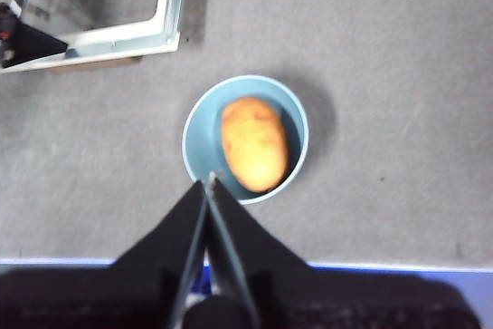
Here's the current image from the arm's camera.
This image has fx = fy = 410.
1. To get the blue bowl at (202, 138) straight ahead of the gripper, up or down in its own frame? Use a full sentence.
To aim directly at the blue bowl at (202, 138), the end effector must shift, in its own frame, down.
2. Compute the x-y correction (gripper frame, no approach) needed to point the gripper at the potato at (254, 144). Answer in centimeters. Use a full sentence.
Aligning the claw with the potato at (254, 144) in the tool frame takes 4 cm right and 8 cm down.
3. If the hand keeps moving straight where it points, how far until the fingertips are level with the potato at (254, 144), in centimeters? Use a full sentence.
The remaining forward travel before the fingers are even with the potato at (254, 144) is 21 cm.
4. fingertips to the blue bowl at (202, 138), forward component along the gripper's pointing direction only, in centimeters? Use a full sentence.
The along-axis distance from the fingertips to the blue bowl at (202, 138) works out to 26 cm.
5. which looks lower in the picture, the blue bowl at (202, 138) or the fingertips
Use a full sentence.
In the picture, the fingertips appear lower than the blue bowl at (202, 138).
